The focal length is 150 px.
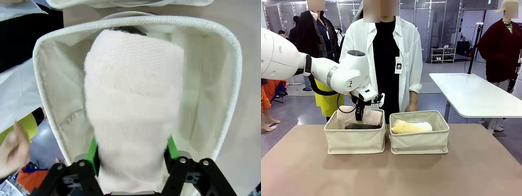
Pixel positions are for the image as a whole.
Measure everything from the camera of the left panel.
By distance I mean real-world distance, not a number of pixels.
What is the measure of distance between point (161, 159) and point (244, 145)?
0.960 feet

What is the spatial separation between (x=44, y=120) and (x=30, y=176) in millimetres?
1604

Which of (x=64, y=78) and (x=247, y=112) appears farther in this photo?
(x=247, y=112)

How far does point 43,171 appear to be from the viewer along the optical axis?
8.086 feet

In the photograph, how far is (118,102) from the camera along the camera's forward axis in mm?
96

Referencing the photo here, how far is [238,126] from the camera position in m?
0.253

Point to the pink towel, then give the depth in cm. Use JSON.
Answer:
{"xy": [132, 102], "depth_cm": 9.4}

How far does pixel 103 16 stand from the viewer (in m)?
0.231

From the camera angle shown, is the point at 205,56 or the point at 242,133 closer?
the point at 205,56

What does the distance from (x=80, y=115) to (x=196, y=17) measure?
258 mm

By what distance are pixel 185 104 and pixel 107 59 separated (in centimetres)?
21.0

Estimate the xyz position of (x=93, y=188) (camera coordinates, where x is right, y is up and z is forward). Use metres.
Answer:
(-0.023, -0.053, 0.078)

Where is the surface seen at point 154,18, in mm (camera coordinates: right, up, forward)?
(18, 63, 102)

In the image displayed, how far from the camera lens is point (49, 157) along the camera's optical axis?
7.645 ft

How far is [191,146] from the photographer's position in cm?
28.4

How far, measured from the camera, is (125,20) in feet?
0.356

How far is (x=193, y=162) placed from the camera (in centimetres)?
10.2

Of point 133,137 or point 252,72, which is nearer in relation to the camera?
point 133,137
